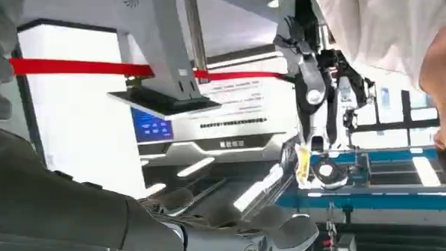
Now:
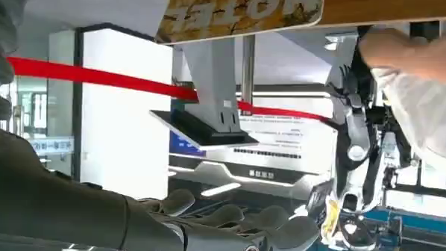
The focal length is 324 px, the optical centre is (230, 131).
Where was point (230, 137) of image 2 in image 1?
[192, 103]
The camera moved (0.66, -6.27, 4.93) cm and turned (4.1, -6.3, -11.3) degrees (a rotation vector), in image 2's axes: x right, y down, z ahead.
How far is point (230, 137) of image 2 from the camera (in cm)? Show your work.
Same point in image 1: (192, 103)
Lens distortion: small
Corrected for the turn = (192, 103) rotated by (-4.1, 6.3, 11.3) degrees = (232, 123)
Parallax in y = 123 - 137 = -14 px
Pixels from centre = 123 - 131 = -8 px
Depth = (focal length * move down - pixels from centre * move ahead) / parallax = (324 * (-6.27) - (-8) * 4.93) / (-14) = (-2031.48 - (-39.44)) / (-14) = -1992.04 / (-14) = 142.3 cm
